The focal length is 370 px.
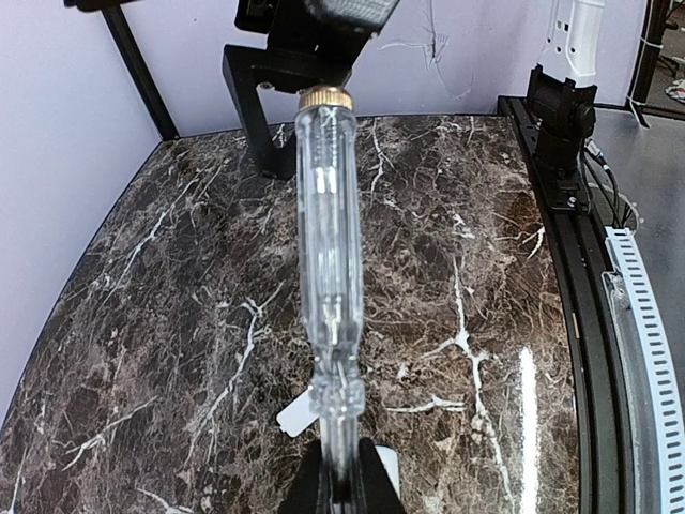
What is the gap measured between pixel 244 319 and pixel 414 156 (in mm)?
334

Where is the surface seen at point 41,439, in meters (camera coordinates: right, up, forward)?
(-0.379, -0.234, 0.330)

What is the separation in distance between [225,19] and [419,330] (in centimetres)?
63.3

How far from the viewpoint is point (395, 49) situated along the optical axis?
22.84 inches

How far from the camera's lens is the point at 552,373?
29.4 centimetres

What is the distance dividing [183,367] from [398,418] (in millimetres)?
235

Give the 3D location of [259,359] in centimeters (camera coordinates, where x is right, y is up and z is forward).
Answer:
(-7.6, -10.4, 36.5)

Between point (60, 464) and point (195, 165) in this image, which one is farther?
point (195, 165)

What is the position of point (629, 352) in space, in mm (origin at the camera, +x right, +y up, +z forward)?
(297, -94, 277)

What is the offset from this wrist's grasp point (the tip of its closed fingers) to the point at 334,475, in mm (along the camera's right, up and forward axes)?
(-2, 5, -20)

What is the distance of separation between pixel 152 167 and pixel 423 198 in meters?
0.529

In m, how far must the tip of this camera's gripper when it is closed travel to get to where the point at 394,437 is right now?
0.229

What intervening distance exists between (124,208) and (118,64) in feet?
1.063

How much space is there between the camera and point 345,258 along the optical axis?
0.074 metres

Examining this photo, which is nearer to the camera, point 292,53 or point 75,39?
point 292,53

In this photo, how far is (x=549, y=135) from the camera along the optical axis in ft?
1.335

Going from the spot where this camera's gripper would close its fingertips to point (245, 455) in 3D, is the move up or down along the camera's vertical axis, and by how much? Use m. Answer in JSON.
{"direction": "down", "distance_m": 0.129}

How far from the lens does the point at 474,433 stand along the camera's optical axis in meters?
0.279

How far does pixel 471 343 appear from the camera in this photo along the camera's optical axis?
1.091 feet

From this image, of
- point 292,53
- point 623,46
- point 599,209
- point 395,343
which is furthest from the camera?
point 623,46

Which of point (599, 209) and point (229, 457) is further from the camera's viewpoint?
point (599, 209)

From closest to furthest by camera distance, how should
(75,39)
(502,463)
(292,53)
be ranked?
(292,53), (502,463), (75,39)

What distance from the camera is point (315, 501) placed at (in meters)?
0.062

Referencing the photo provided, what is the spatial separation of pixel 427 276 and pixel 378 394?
0.140 metres

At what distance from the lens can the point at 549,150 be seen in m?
0.421

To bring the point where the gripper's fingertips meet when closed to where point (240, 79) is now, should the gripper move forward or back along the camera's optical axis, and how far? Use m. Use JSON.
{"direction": "forward", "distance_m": 0.064}

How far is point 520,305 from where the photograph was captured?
34.5 cm
